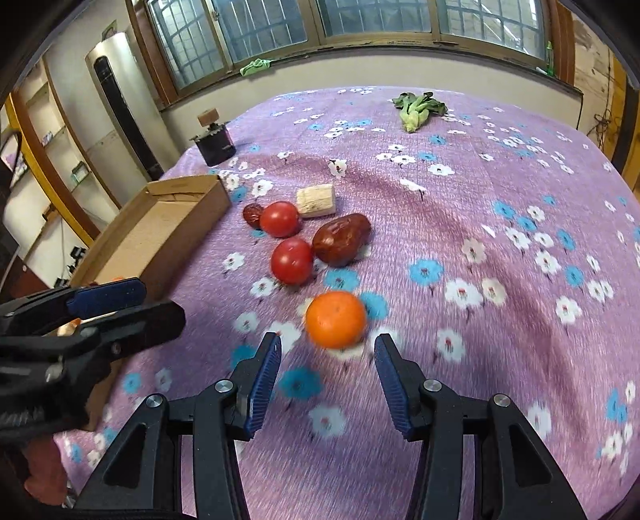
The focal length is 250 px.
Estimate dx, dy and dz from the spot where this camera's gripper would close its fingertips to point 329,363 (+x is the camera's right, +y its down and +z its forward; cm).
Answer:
(0.1, 1.4, 0.6)

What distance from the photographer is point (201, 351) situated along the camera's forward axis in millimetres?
154

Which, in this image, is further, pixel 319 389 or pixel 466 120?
pixel 466 120

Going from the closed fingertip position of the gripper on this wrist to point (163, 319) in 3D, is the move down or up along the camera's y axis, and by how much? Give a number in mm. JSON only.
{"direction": "up", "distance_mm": 17}

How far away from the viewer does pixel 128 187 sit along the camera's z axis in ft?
4.81

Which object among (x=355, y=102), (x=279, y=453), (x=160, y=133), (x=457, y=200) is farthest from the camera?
(x=160, y=133)

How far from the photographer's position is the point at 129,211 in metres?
0.29

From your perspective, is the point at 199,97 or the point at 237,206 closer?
the point at 237,206

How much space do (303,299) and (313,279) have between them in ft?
0.05

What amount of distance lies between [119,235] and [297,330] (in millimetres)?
341

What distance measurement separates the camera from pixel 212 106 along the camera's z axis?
127.8 cm

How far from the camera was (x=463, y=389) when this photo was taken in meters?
0.11

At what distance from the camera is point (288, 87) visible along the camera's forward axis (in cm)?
107.1

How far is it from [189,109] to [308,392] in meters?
2.04

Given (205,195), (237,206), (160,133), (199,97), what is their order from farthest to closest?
(160,133)
(199,97)
(237,206)
(205,195)

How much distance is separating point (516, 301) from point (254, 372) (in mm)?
150

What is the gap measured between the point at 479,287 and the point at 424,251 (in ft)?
0.16

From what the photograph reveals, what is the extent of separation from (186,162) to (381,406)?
0.47m

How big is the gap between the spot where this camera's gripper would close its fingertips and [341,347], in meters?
0.007

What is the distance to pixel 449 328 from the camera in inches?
5.19

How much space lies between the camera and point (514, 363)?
0.10 meters

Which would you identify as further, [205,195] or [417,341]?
[205,195]

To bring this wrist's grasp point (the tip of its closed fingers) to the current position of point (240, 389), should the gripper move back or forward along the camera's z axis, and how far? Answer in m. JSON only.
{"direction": "back", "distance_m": 0.054}

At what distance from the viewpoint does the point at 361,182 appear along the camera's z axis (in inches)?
8.43

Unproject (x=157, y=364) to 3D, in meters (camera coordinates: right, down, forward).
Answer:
(-0.134, 0.070, 0.153)

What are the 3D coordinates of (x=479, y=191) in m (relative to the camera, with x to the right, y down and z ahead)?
(0.148, -0.082, 0.195)

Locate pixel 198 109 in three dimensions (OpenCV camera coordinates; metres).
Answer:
(-0.928, -1.210, 1.307)
